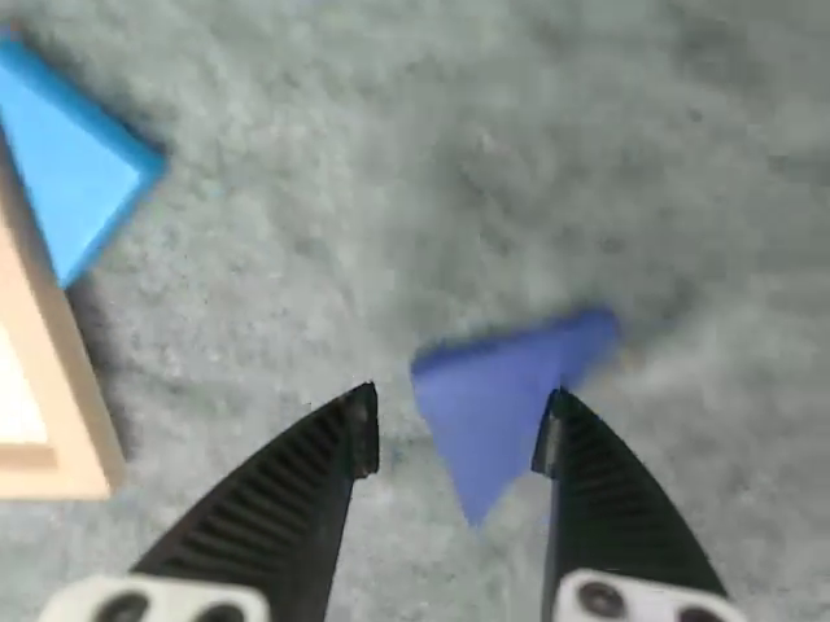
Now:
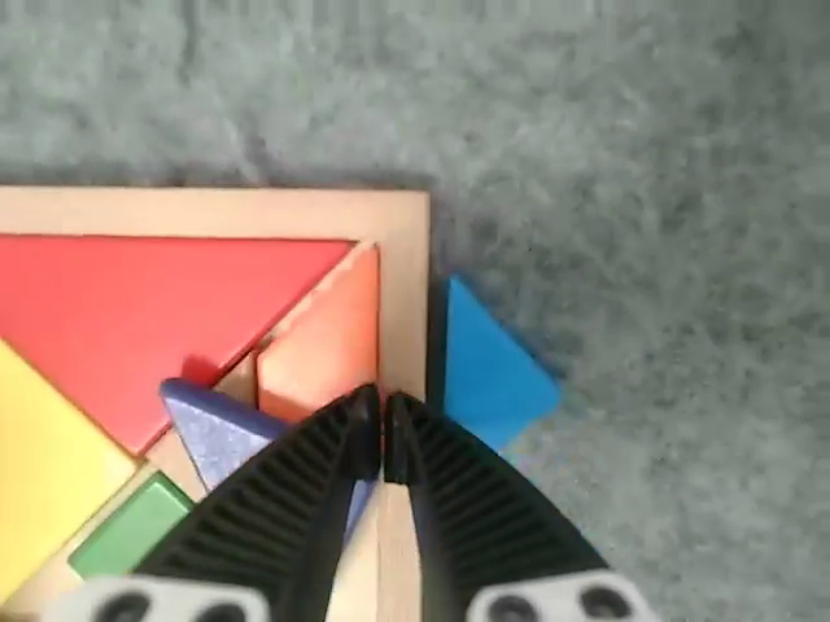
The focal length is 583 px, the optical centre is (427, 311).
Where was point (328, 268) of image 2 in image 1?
out of view
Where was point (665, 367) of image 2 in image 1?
[279, 128]
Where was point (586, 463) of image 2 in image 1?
[226, 243]
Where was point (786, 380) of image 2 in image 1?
[407, 133]
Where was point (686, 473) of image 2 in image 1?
[328, 245]
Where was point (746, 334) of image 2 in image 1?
[354, 82]
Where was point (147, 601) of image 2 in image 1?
on the gripper
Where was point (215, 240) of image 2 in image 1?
out of view
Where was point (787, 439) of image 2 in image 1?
[421, 201]
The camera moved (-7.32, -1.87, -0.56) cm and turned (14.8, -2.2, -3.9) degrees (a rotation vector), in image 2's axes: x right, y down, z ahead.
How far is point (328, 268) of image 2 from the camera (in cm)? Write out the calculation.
In image 1: out of view, so can't triangulate
Depth ≈ 11.7 cm
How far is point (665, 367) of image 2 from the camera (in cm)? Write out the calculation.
In image 1: (279, 128)
Lens distortion: small
Corrected for the turn = (279, 128) rotated by (-14.8, 2.2, 3.9) degrees = (316, 277)
Disparity in x = 316 - 665 = -349 px
Pixels from centre = 316 - 427 = -111 px
Depth = (focal length * move right - pixels from centre * move ahead) / disparity = (583 * (-7.32) - (-111) * (-0.56)) / (-349) = (-4267.56 - 62.16) / (-349) = -4329.72 / (-349) = 12.4 cm
